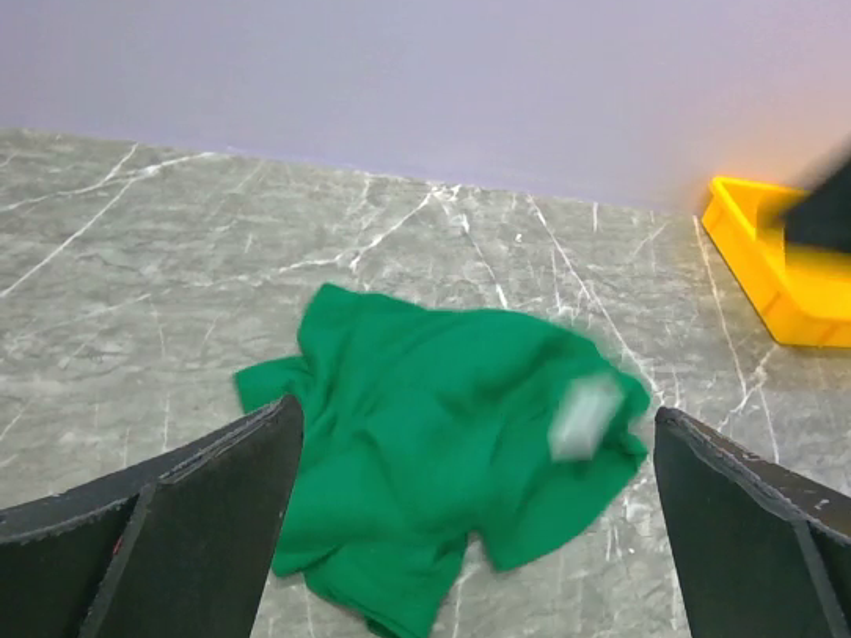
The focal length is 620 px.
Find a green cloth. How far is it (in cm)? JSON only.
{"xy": [430, 404], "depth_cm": 47.8}
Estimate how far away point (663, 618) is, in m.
0.43
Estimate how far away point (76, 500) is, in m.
0.09
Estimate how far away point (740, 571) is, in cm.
9.5
